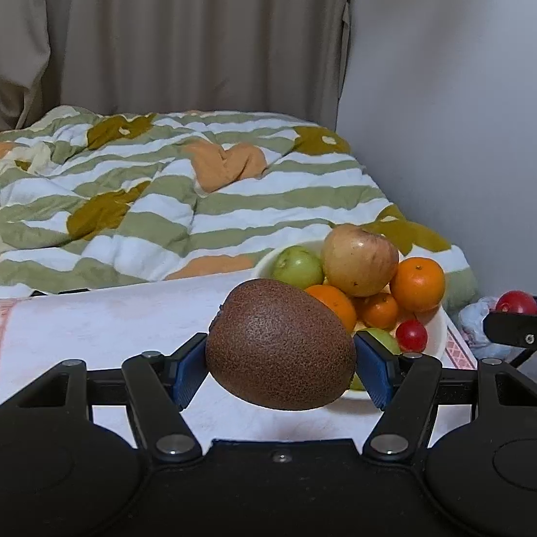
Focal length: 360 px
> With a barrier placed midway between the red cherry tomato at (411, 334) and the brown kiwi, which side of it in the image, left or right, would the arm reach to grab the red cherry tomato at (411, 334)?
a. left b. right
b
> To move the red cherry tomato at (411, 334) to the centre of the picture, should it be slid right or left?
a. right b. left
b
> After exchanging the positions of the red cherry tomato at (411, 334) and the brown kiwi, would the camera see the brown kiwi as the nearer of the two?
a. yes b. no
b
